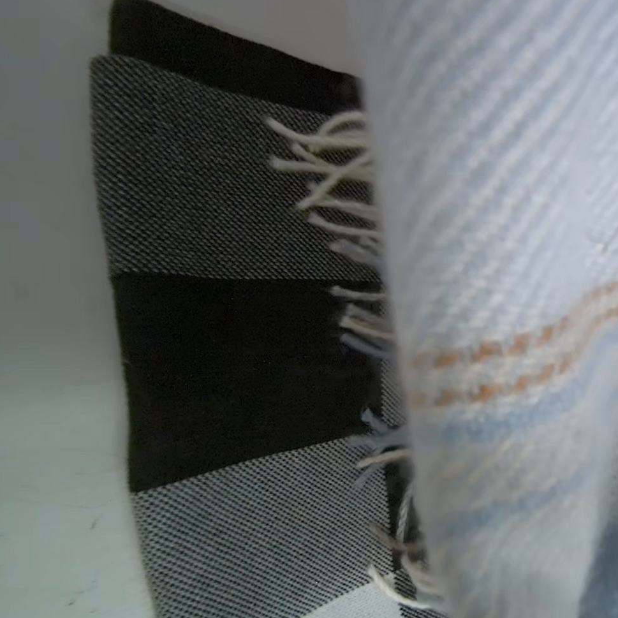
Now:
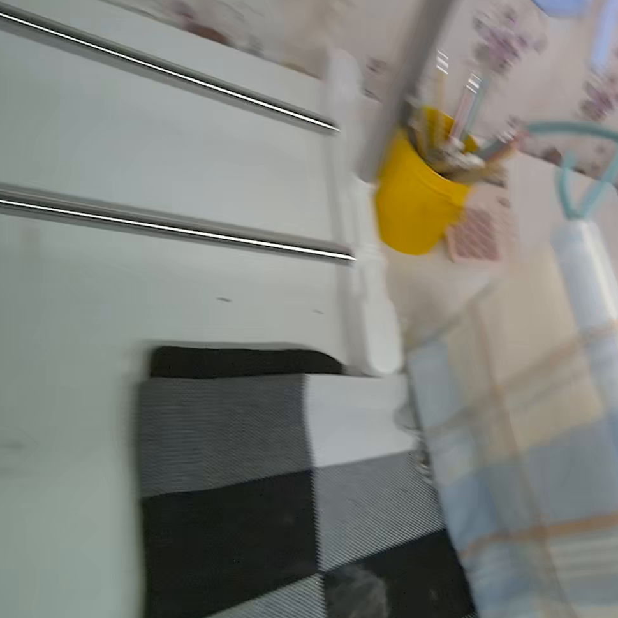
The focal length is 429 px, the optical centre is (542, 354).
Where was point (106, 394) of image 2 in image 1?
[37, 65]
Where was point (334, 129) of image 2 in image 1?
out of view
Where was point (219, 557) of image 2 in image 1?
[243, 386]
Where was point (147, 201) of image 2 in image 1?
out of view
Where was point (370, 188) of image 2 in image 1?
out of view
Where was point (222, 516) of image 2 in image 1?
[247, 327]
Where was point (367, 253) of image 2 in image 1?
out of view
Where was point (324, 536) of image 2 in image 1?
[389, 381]
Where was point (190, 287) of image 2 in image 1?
out of view
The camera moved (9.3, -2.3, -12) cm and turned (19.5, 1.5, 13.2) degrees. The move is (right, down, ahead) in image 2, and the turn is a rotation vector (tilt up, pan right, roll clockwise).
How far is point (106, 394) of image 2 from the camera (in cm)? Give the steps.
Same point in image 1: (37, 65)
Lens distortion: small, but non-square pixels can throw off triangulation
Depth by eye ≈ 29.0 cm
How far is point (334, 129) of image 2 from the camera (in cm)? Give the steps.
Same point in image 1: out of view, so can't triangulate
Depth by eye ≈ 46.6 cm
